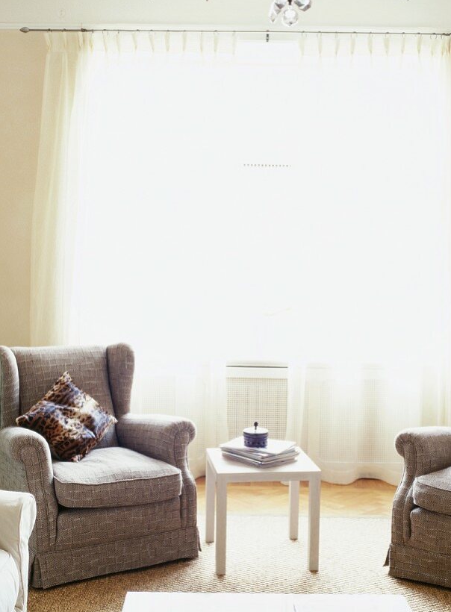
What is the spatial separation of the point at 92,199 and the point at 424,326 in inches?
85.6

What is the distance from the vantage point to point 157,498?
322 cm

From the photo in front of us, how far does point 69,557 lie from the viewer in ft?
10.1

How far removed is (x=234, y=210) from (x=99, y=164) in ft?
2.87

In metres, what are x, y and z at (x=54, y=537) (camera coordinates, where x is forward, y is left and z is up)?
(3.05, 0.67, -0.92)

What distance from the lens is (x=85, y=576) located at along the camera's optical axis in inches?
123

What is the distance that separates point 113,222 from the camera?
468 cm

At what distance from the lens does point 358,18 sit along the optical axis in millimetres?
4604

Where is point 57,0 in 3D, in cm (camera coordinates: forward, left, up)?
(465, 103, 187)

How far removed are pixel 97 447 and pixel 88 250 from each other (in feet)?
4.87

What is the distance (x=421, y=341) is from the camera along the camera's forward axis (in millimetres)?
4620

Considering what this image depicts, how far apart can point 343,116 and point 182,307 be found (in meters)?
1.53

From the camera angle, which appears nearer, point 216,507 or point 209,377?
point 216,507

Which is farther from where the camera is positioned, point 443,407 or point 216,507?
point 443,407

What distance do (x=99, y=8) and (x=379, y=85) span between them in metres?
1.78

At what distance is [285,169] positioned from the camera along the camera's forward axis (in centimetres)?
478

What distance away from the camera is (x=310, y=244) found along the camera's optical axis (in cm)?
462

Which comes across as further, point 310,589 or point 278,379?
point 278,379

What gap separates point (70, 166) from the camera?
181 inches

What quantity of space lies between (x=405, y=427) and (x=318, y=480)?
5.18 feet

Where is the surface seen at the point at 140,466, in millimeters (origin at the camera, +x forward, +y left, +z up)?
(3266, 363, -684)
